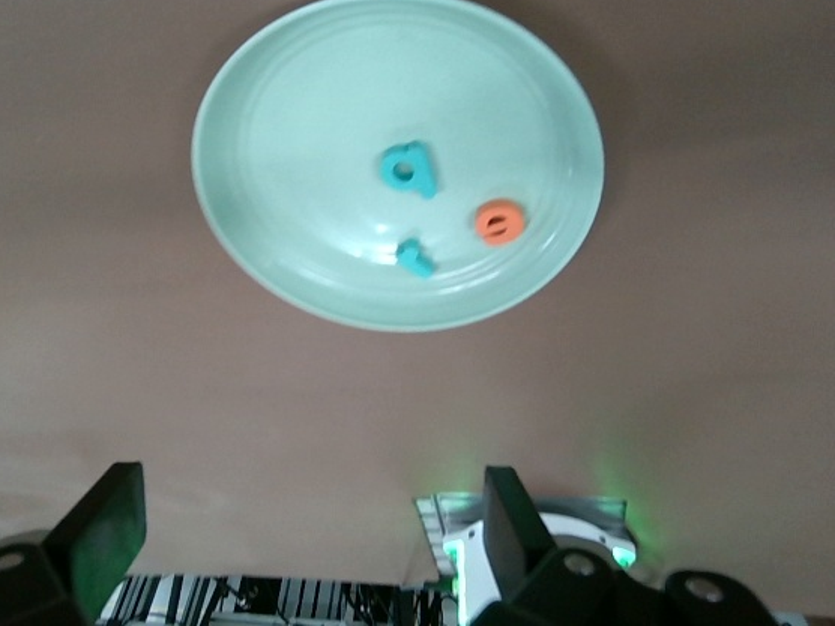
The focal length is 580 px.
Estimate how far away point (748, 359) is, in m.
0.37
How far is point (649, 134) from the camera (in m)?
0.27
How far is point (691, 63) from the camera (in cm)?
24.5
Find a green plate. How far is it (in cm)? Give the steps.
Location: (356, 77)
Endpoints: (192, 160), (602, 160)
Span in pixels = 602 - 192 = 410 px
Real span ≈ 19.2 cm
Depth = focal length × real span / span in pixels = 580 × 19.2 / 410 = 27.2 cm
